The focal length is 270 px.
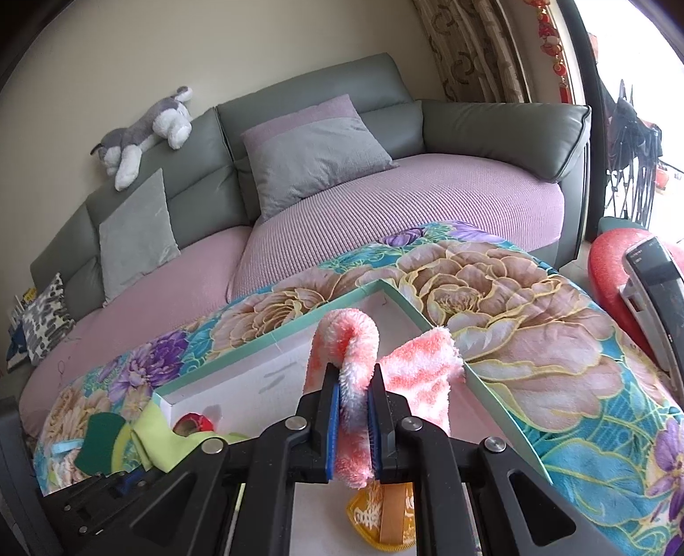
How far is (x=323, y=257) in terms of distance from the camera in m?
0.454

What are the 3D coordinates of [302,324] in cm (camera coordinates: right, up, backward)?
(-3.9, -4.6, -26.3)

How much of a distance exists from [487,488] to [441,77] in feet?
5.533

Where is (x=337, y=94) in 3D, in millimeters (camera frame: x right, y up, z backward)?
(-21, 721, -891)

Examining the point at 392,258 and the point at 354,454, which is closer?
the point at 354,454

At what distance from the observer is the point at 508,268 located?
251 mm

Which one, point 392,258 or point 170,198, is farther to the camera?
point 170,198

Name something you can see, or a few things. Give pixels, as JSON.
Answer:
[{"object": "phone", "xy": [663, 296]}]

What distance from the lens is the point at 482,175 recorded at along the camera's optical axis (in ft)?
1.741

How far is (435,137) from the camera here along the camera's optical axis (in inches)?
34.02

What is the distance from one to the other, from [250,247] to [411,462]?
611 mm

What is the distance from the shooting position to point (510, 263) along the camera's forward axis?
0.846 feet

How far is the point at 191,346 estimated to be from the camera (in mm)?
340

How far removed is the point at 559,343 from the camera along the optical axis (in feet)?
0.500

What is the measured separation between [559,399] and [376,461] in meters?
0.148

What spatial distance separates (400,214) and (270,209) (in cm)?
40.4

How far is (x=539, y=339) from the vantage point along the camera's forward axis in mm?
165

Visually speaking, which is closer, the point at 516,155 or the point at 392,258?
the point at 392,258
